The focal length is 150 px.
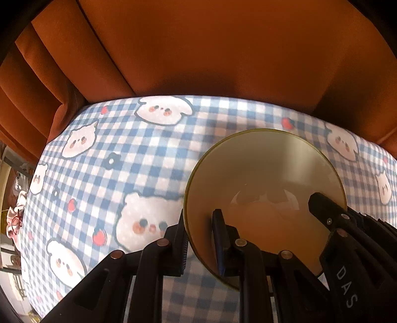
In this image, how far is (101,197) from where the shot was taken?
0.178 metres

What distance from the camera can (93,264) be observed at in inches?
5.47

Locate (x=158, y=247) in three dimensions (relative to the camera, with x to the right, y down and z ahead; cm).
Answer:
(-2.2, 3.9, 7.1)

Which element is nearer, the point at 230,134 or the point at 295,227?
the point at 295,227

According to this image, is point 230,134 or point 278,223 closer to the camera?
point 278,223

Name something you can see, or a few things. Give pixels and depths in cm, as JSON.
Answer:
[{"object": "checked tablecloth", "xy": [119, 174], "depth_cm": 19.0}, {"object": "cream bowl", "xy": [265, 184], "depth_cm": 13.6}]

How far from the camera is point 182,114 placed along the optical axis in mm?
224

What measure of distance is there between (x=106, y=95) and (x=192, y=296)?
0.368 meters

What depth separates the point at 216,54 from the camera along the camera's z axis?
0.535 ft

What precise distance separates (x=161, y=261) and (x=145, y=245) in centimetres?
10.4

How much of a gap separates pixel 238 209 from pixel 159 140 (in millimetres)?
142

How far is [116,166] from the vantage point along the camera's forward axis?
7.67 inches

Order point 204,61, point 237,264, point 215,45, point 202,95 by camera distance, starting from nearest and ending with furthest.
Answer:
point 237,264, point 215,45, point 204,61, point 202,95

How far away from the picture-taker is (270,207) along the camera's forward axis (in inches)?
5.28

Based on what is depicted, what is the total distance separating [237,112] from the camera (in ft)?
0.721

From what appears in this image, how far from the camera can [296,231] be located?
11.3cm

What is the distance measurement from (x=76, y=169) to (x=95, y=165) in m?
0.048

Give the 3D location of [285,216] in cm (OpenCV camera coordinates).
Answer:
(8.2, 4.1, 12.6)
